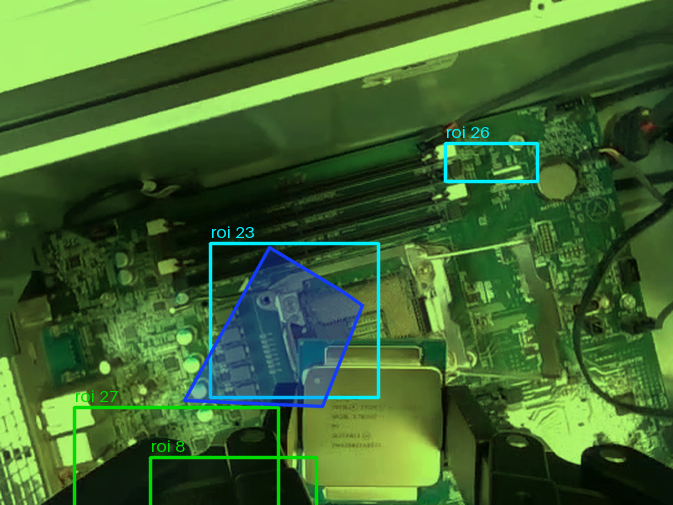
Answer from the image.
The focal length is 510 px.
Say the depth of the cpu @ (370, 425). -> 13.6 centimeters
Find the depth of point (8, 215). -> 20.8 centimeters
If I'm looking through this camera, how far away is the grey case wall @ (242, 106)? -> 11.7 centimeters
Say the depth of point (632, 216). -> 28.2 centimeters
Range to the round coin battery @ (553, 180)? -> 26.3 centimeters
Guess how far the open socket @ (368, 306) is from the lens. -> 26.4 centimeters
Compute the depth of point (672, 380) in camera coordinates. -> 28.1 centimeters
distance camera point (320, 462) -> 13.6 centimeters
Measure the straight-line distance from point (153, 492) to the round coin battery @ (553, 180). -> 23.9 centimeters
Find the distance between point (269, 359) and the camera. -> 27.2 centimeters
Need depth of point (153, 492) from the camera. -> 9.0 centimeters
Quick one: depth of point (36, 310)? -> 24.8 centimeters
